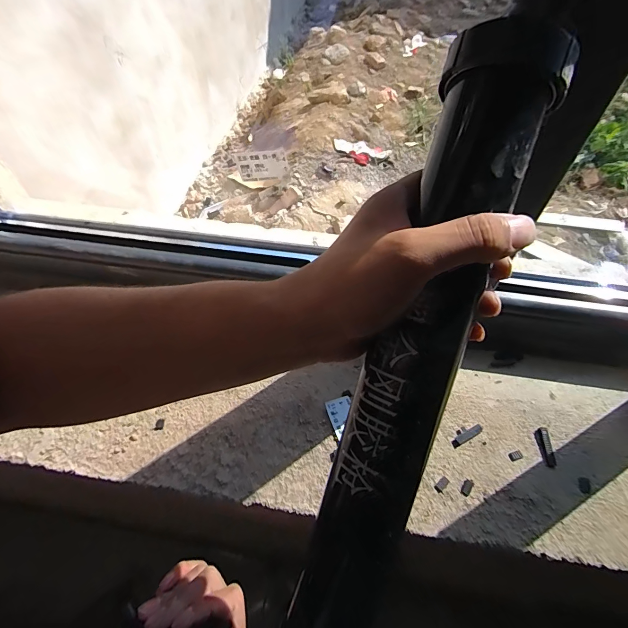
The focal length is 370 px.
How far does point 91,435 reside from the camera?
373 mm

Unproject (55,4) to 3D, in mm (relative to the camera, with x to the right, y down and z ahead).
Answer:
(-897, -1075, 1268)

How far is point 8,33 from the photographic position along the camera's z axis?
1.087 meters

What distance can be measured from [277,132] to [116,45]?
0.961m

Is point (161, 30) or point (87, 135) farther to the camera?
point (161, 30)

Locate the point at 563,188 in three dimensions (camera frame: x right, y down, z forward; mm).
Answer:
(1356, -683, 1987)

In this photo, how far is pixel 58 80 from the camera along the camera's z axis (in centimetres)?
126.4

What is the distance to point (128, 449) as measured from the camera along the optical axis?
36.7cm

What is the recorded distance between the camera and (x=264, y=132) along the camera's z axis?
2380mm

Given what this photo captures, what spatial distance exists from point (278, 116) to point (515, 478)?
2506 mm

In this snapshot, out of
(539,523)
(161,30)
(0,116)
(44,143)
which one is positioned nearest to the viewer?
(539,523)

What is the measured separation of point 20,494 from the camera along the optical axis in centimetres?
100.0

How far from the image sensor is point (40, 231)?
453mm

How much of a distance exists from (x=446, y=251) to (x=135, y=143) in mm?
1985

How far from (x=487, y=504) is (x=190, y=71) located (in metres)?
2.520

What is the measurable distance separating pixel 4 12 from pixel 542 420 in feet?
5.448

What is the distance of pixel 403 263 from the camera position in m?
0.165

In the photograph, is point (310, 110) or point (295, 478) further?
point (310, 110)

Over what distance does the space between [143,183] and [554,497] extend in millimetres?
1979

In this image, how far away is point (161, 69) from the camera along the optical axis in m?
1.824

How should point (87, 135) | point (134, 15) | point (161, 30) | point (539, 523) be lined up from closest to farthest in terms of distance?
1. point (539, 523)
2. point (87, 135)
3. point (134, 15)
4. point (161, 30)

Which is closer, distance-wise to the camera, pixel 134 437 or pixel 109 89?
pixel 134 437

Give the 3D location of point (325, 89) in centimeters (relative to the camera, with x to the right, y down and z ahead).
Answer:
(7.4, -149.1, 242.4)
